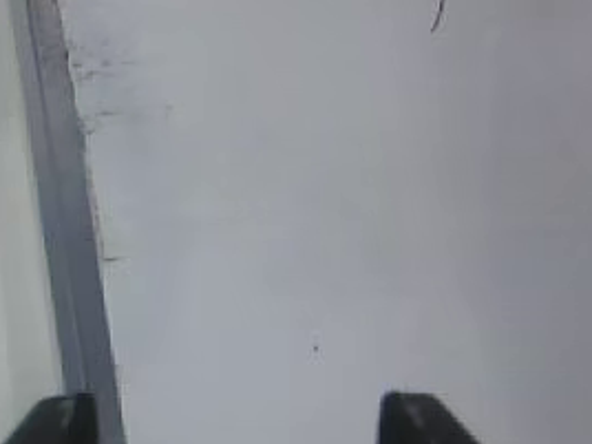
How far does the camera sit from point (301, 173), in m? Number only. Answer: 0.385
Compute the depth of point (290, 107) in camera coordinates. (Unit: m) Number only. Answer: 0.392
What distance separates point (513, 186) from the camera, in m? Number only. Answer: 0.399
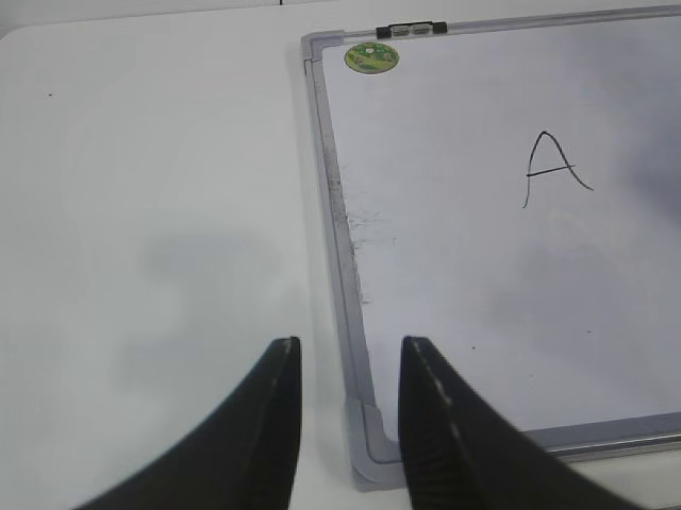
How far does the camera sit from point (624, 299), in m? Number only. Answer: 0.354
Compute the depth of point (83, 364) in camera coordinates. (Unit: m) Number only. Answer: 0.334
What distance separates point (454, 88) from the camera, in m? Number only. Answer: 0.501
